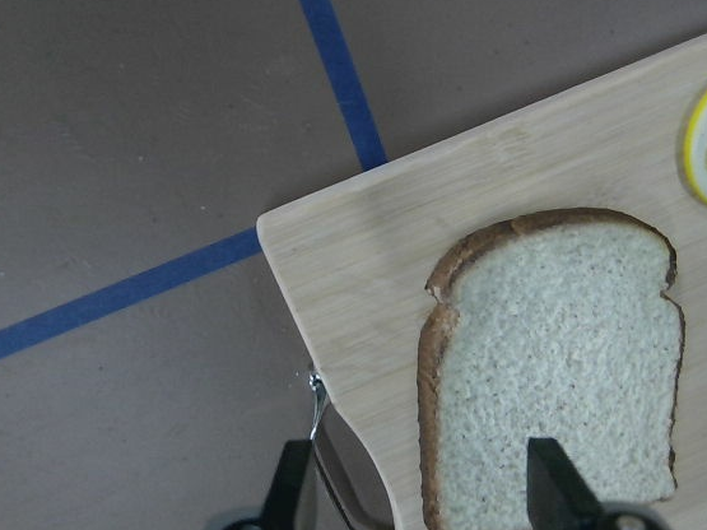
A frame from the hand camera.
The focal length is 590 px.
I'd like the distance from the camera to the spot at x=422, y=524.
About 25.5 centimetres.
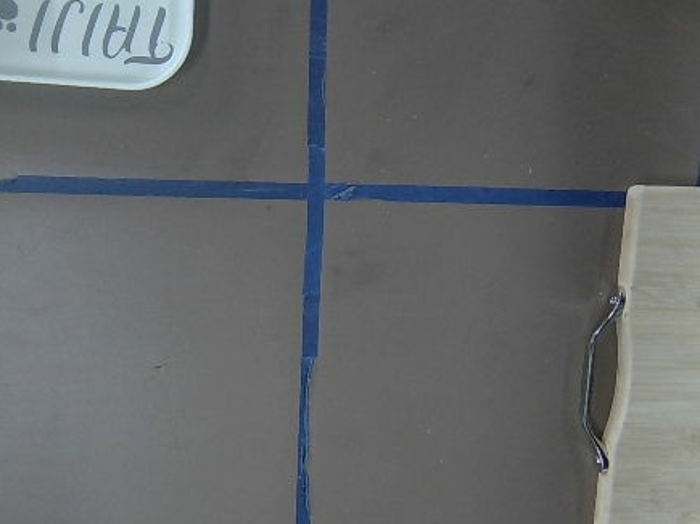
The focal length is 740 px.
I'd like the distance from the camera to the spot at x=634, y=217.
About 45.0 centimetres.
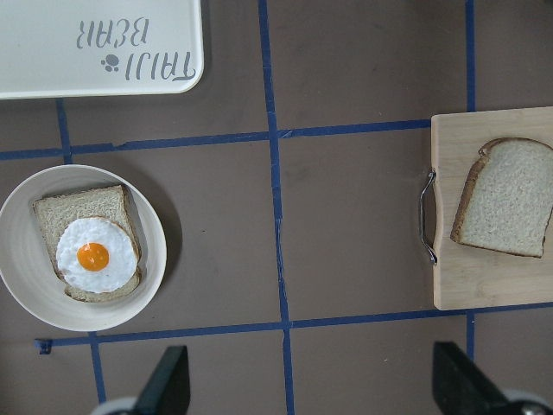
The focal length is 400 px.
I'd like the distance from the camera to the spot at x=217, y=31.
About 45.7 centimetres.
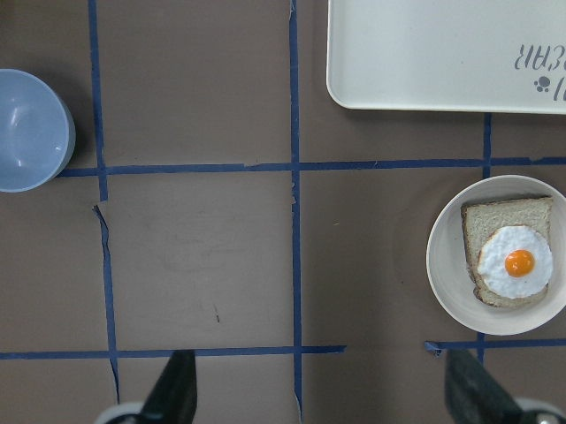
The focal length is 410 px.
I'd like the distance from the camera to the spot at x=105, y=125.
About 50.5 centimetres.
